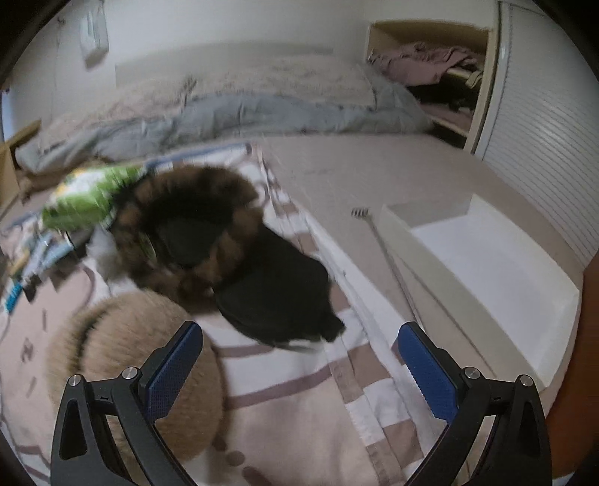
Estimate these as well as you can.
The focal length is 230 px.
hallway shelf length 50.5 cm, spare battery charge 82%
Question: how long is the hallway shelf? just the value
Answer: 50.5 cm

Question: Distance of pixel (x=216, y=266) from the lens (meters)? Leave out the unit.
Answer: 0.19

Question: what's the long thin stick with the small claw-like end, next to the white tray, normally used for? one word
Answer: Scratching

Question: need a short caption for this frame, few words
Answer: Gripper over a cluttered bed

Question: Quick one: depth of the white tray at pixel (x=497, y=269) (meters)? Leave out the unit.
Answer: 0.28

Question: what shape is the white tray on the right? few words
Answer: Rectangular, with raised sides

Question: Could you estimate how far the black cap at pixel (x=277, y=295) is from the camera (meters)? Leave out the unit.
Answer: 0.20

